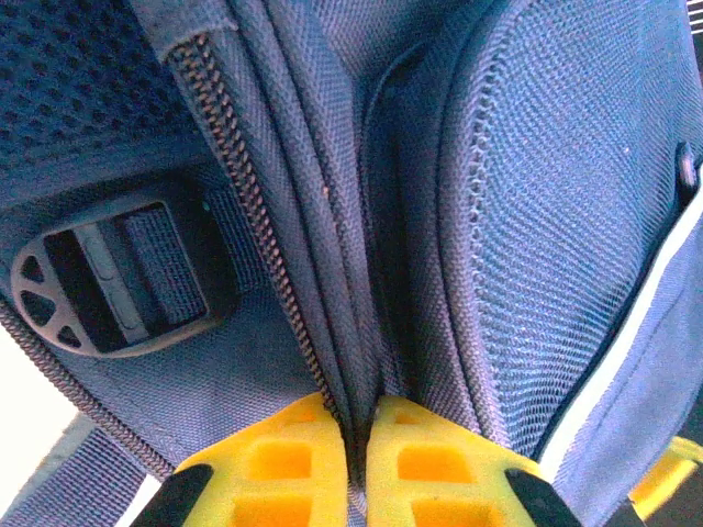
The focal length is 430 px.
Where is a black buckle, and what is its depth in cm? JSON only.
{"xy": [133, 277], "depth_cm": 9.1}
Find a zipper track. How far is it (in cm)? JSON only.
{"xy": [191, 59], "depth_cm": 5.9}
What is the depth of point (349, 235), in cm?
7.2
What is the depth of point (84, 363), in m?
0.10
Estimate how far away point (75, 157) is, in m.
0.09
